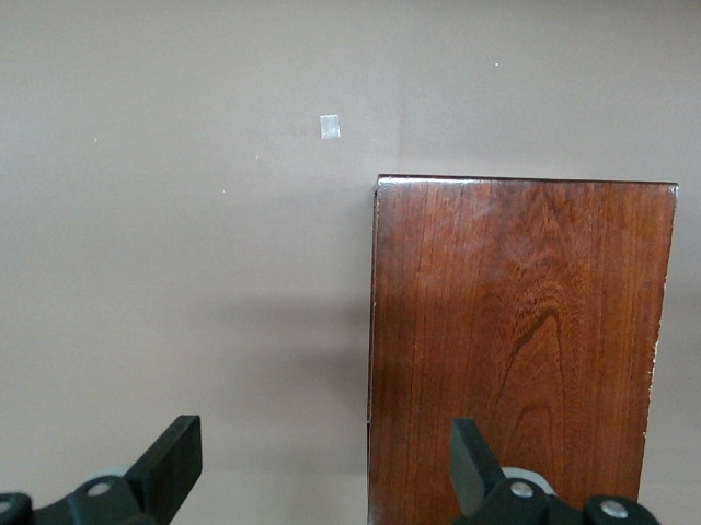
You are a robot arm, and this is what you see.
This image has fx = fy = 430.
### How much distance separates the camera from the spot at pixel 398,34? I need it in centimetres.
Its depth is about 53.0 centimetres.

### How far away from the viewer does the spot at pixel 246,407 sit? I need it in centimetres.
61.4 centimetres, roughly.

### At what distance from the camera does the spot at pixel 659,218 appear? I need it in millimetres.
Estimated at 359 millimetres.

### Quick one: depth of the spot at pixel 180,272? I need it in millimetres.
It's about 585 millimetres away.

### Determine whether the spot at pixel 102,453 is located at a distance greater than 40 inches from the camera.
no

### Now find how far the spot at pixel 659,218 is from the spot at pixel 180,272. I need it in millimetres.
I get 552 millimetres.

